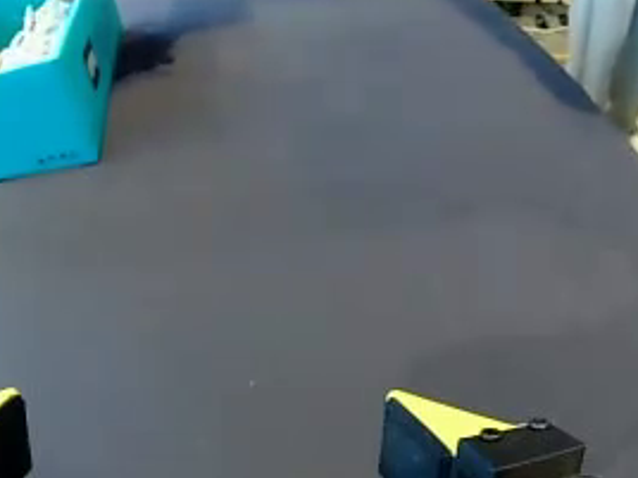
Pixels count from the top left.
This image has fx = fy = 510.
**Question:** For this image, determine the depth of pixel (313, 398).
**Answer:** Around 14.0 in.

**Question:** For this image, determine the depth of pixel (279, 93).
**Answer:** Around 23.5 in.

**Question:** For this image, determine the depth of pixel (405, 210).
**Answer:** Around 18.7 in.

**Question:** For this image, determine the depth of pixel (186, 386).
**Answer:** Around 14.1 in.

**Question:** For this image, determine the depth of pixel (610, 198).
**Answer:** Around 19.3 in.

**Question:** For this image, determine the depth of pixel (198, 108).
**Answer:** Around 22.8 in.

